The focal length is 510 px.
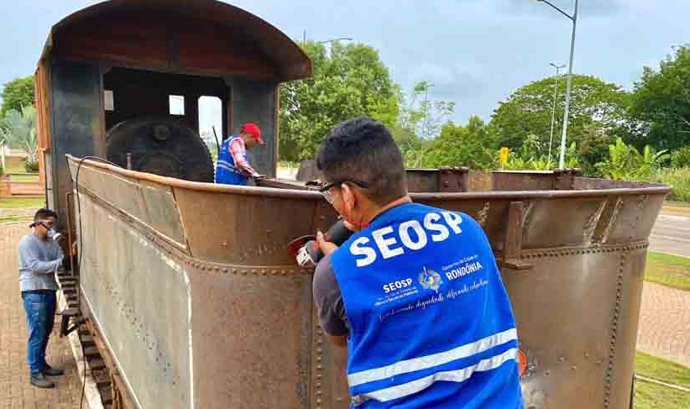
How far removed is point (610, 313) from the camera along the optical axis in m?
3.18

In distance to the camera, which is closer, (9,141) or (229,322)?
(229,322)

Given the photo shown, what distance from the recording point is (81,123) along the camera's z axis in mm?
6048

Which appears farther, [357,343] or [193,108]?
[193,108]

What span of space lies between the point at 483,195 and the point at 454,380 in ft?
4.02

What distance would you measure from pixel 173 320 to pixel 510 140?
5661cm

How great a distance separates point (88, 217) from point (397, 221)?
4479 millimetres

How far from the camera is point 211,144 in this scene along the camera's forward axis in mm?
11254

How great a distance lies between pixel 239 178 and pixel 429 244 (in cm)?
437

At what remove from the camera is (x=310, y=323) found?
90.4 inches

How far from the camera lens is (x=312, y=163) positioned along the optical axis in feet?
21.4

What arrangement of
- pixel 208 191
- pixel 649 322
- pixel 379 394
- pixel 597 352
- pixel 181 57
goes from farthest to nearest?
pixel 649 322 > pixel 181 57 > pixel 597 352 > pixel 208 191 > pixel 379 394

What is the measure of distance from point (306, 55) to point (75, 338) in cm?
454

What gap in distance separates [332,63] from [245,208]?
30891mm

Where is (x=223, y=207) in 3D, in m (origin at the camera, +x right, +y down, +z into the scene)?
(-0.51, 0.01, 2.15)

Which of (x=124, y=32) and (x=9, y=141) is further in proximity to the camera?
(x=9, y=141)

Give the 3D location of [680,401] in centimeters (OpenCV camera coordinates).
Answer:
(331, 194, 506)

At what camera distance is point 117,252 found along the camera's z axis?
156 inches

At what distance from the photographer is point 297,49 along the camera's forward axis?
643 centimetres

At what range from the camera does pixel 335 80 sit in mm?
29859

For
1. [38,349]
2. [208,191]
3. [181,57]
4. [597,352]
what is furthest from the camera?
[181,57]

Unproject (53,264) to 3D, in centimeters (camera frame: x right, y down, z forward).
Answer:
(-311, 64, 547)

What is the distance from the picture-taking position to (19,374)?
5.80m
